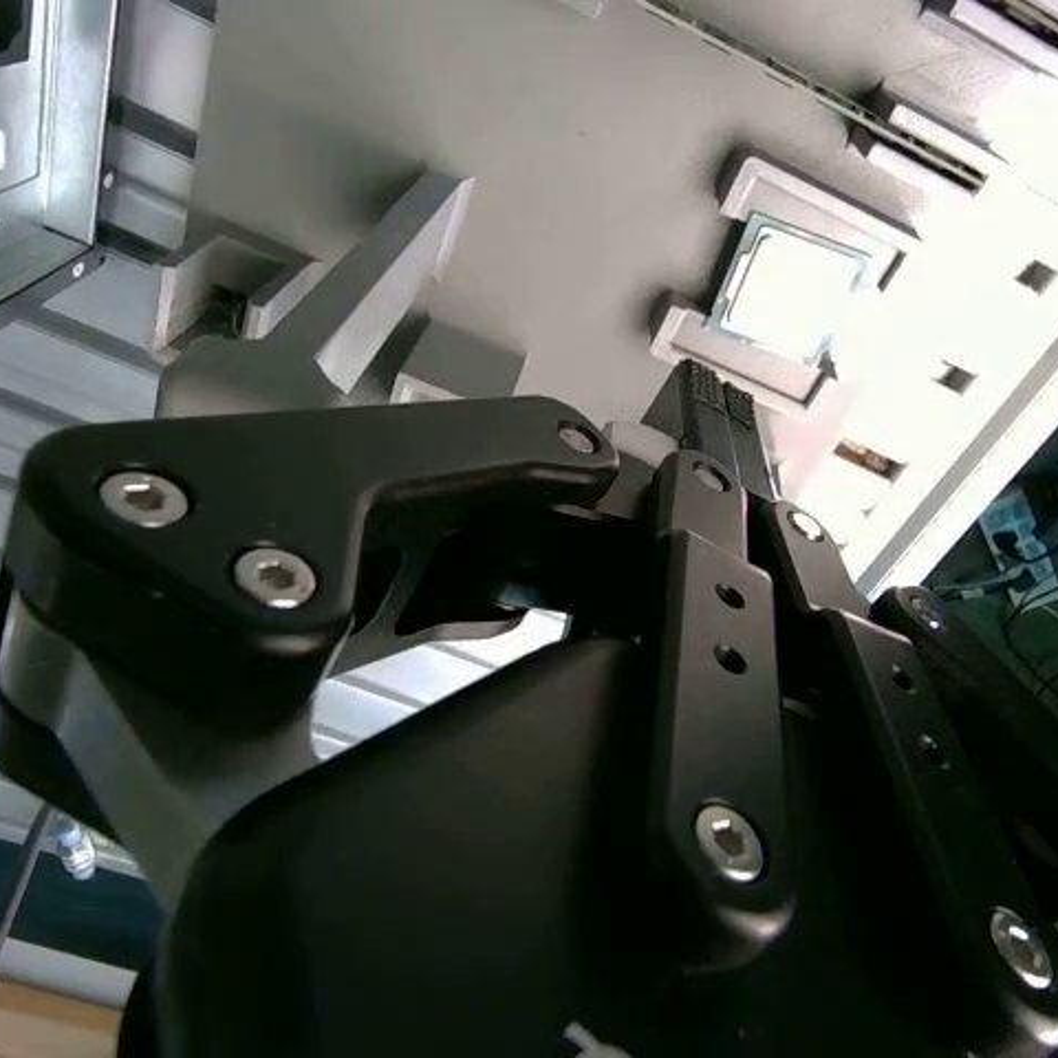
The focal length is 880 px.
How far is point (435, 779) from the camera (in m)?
0.07
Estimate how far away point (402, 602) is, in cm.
10.2
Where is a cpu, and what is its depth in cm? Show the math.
Position in the image: (794, 292)
Opposite edges: (769, 351), (817, 237)
Apparent size = √((817 - 769)² + (351 - 237)²) = 124 px
True size ≈ 3.6 cm
Distance = focal length · true size / apparent size = 880 · 3.6 / 124 = 25.5 cm
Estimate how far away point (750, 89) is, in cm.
23.7
